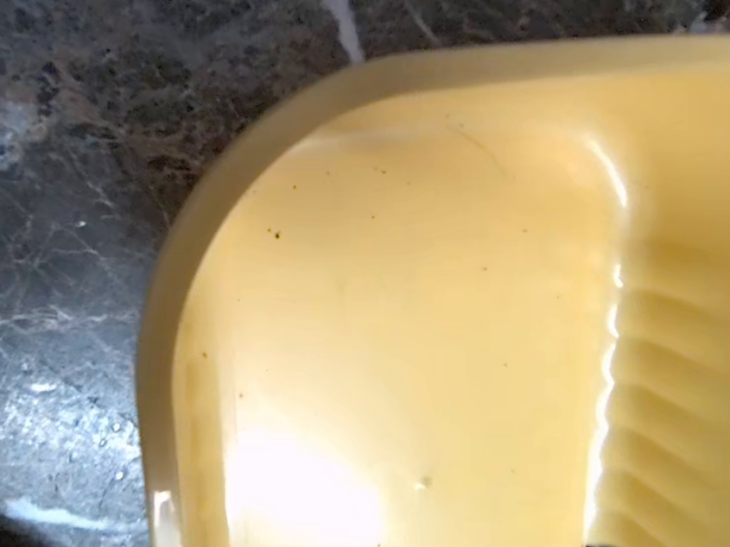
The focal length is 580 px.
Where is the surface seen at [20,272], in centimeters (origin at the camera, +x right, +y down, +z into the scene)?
(-8.6, 0.0, 13.4)

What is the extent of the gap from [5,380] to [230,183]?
0.325ft

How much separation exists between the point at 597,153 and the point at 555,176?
1.3 cm

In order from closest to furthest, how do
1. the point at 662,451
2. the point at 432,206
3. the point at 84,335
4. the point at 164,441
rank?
the point at 164,441
the point at 84,335
the point at 432,206
the point at 662,451

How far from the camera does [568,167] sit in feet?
0.588

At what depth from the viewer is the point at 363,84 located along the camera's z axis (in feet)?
0.285

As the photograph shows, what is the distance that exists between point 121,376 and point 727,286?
16.3cm

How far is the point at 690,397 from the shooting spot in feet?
0.600

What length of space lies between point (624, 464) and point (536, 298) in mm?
61

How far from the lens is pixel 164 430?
89mm

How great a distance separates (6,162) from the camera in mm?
126

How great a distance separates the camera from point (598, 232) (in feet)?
0.620

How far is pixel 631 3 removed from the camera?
0.585 feet

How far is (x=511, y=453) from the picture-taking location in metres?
0.201

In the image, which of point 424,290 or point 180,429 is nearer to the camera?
point 180,429

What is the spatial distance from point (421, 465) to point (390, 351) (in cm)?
3.9

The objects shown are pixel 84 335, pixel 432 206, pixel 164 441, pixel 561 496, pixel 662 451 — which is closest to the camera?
pixel 164 441

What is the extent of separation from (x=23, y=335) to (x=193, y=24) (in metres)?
0.085

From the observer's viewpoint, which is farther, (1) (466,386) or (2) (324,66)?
(1) (466,386)

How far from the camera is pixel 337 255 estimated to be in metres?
0.161

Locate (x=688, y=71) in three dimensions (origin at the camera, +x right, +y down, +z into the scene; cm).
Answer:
(5.4, -3.3, 10.7)

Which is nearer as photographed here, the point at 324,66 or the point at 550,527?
the point at 324,66

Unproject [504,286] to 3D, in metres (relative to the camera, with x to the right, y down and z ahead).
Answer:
(0.040, 0.003, 0.183)
